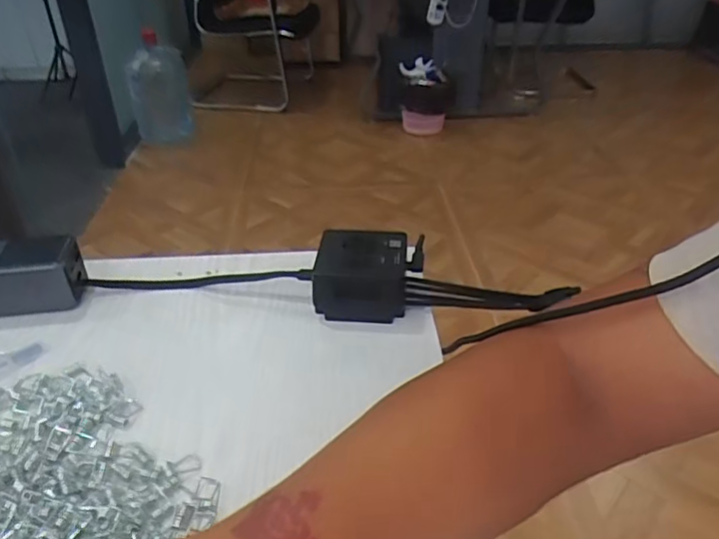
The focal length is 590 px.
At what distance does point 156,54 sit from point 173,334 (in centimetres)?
197.3

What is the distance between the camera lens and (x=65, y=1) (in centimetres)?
181.1

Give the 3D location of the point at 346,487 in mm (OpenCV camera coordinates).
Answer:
(-6, 99, 266)

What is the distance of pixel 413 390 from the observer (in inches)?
12.52

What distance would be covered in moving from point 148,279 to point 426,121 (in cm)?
247.0

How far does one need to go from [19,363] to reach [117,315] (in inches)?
3.26

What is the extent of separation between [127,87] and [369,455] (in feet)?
7.155

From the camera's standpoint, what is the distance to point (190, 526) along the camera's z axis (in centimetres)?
34.7

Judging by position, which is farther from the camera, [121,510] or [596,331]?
[121,510]

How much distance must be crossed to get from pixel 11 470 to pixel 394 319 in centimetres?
29.6

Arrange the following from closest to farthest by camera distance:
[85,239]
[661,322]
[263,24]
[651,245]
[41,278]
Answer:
[661,322] < [41,278] < [85,239] < [651,245] < [263,24]

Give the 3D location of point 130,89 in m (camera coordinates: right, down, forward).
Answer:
(-0.838, -0.659, 2.159)

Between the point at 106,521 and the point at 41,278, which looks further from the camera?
the point at 41,278

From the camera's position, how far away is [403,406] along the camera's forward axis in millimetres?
306

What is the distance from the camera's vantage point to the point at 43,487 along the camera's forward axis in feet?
1.183

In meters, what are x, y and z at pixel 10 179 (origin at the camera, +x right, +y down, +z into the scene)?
(-0.936, -0.242, 1.581)

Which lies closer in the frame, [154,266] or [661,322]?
[661,322]

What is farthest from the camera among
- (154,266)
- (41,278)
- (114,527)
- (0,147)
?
(0,147)

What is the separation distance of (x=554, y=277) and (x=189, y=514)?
176.6cm

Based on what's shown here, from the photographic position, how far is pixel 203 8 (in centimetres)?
230.4

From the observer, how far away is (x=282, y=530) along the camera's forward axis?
25.5cm

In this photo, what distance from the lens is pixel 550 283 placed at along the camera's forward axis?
76.05 inches

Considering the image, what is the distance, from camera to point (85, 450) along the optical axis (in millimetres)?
388
